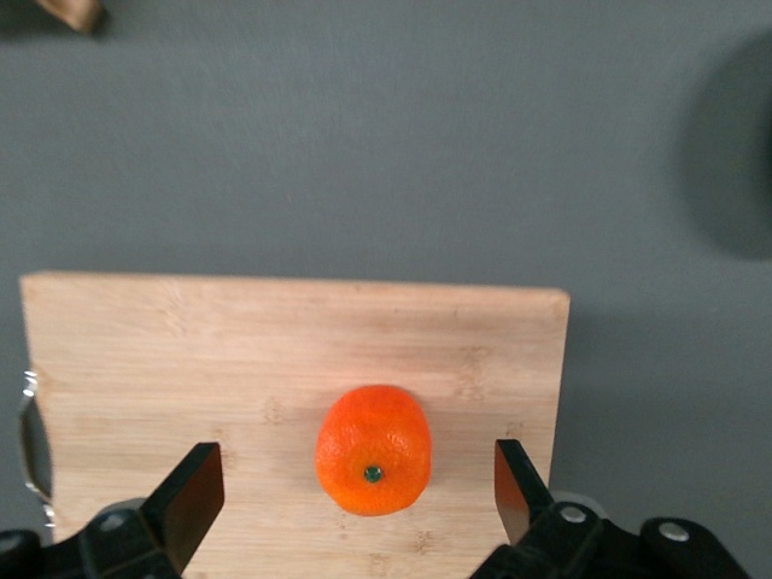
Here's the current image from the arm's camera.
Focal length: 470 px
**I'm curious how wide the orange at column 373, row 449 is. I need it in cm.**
6.5 centimeters

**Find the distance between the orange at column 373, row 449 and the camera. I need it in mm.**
247 millimeters

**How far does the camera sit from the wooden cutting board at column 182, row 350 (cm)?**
28.8 centimeters

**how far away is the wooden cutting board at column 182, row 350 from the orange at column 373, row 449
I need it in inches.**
5.3 inches

